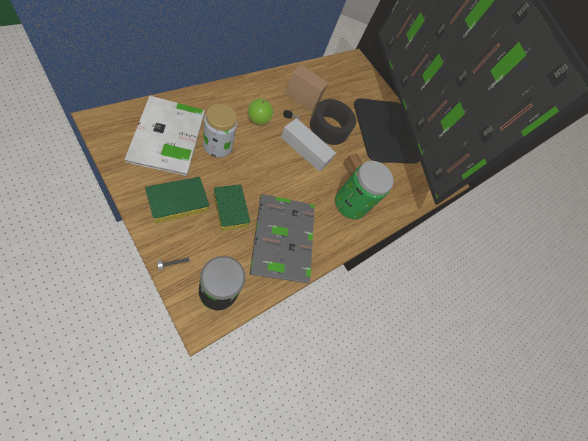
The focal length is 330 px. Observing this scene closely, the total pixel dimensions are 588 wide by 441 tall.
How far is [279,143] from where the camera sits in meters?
0.83

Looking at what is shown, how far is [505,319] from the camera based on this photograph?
6.092ft

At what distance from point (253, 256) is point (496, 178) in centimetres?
229.1

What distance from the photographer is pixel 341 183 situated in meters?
0.83

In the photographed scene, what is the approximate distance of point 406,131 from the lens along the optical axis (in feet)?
3.16

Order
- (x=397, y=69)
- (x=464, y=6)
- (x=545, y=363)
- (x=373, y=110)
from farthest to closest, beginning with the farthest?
(x=545, y=363) > (x=373, y=110) > (x=397, y=69) > (x=464, y=6)

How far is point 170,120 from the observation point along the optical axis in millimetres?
756

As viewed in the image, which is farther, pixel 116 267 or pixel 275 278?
pixel 116 267

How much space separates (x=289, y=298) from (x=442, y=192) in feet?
3.26

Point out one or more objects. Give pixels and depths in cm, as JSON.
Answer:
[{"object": "monitor", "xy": [469, 86], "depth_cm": 66.7}, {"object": "book", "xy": [165, 136], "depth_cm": 73.5}, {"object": "can", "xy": [220, 282], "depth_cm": 53.6}]

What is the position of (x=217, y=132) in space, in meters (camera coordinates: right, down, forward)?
(-0.159, -0.182, 0.680)

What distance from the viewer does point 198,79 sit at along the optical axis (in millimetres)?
1023

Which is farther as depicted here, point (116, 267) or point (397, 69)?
point (116, 267)

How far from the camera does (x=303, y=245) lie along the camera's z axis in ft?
2.34

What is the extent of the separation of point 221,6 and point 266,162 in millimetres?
436

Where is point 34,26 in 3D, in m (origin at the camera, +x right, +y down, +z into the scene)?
(-0.525, -0.393, 0.663)

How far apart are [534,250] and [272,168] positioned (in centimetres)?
214.5

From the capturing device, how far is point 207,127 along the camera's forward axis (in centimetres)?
68.1
